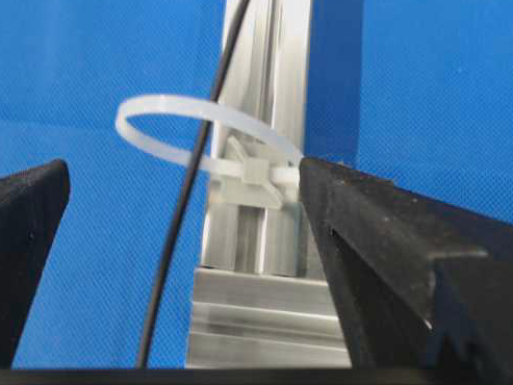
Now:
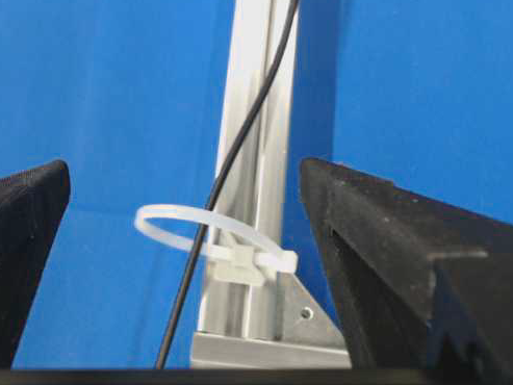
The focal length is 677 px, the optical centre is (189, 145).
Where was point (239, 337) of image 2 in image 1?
[253, 273]
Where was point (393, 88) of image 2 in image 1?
out of view
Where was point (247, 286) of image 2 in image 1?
[261, 209]
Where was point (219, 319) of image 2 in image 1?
[226, 250]
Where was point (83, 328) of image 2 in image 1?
[59, 265]
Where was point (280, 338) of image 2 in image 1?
[303, 273]
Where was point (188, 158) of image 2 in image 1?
[186, 61]
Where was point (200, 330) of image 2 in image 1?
[203, 264]
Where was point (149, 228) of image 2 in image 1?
[136, 136]
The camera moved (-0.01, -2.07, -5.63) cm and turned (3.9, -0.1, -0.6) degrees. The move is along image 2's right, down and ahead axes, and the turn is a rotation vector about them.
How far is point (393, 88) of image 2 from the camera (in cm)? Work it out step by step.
Match in image 1: out of view, so can't triangulate
Depth by eye ≈ 32.2 cm
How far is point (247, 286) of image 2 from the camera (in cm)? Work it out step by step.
Match in image 1: (261, 209)
Lens distortion: small
Corrected for the turn = (261, 209) rotated by (-3.9, 0.1, 0.6) degrees = (262, 257)
Shift in y = 257 − 286 = -29 px
Pixels from centre = 257 − 145 = 112 px
Depth = (focal length × move down − pixels from centre × move ahead) ÷ shift = (677 × (-2.07) − 112 × (-5.63)) ÷ (-29) = (-1401.39 − (-630.56)) ÷ (-29) = -770.83 ÷ (-29) = 26.6 cm
